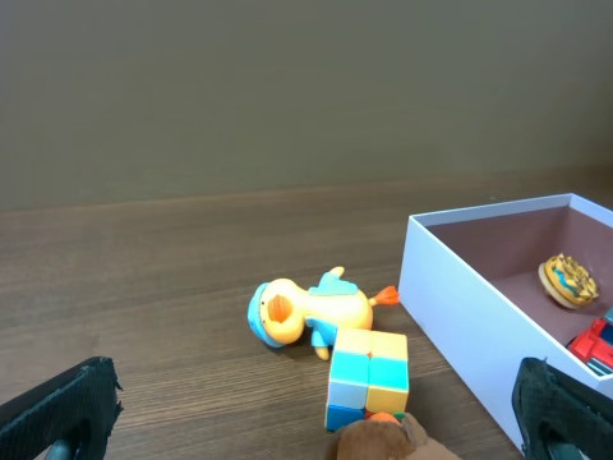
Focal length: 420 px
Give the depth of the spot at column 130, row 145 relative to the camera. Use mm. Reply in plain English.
The depth is 564 millimetres.
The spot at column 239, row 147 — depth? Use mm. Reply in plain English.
599 millimetres, roughly.
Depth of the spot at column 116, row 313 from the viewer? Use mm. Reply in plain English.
383 millimetres from the camera.
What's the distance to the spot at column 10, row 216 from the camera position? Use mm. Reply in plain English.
Somewhere near 552 millimetres.
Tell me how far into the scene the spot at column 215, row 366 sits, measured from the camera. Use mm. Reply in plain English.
I'd say 328 millimetres.
